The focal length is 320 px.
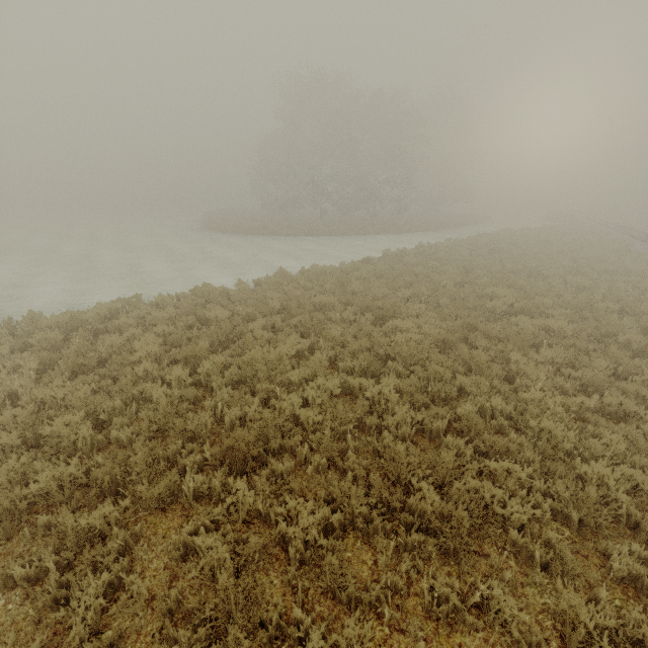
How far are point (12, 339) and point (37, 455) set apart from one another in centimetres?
529

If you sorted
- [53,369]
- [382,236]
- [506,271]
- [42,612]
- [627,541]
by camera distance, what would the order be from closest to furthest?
[42,612] → [627,541] → [53,369] → [506,271] → [382,236]

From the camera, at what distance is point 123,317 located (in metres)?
9.33

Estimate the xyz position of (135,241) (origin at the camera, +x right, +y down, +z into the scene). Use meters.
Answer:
(-15.85, -6.92, 27.19)

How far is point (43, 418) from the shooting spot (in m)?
5.57

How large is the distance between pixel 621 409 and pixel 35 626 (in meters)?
9.18

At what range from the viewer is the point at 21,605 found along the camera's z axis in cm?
332

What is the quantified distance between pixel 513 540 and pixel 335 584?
226 cm

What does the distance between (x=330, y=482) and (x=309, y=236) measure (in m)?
27.9

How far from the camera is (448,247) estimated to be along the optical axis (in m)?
23.7

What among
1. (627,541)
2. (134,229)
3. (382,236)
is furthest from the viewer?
(134,229)

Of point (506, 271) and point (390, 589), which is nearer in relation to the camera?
point (390, 589)

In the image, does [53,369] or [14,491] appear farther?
[53,369]

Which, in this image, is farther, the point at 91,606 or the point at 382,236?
the point at 382,236

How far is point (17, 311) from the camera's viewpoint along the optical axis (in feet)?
39.4

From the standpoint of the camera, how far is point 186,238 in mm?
28781

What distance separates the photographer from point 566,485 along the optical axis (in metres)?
4.71

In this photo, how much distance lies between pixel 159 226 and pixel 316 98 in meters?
22.8

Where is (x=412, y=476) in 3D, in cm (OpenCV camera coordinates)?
(133, 229, 488)

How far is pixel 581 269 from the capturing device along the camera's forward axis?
52.4 ft

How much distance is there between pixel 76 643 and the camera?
9.69 ft

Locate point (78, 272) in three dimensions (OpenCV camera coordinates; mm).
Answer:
(-13309, -2772, 17562)
